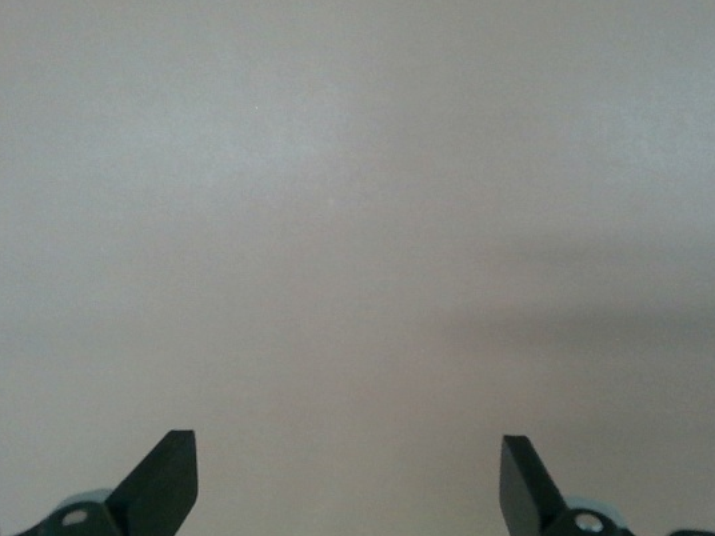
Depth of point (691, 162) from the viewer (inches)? Approx. 22.0 inches
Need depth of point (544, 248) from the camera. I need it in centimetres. Approx. 59.0 centimetres
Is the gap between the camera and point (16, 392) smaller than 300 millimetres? No
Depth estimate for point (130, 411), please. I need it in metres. Approx. 0.669 metres
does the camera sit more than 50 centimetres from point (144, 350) Yes
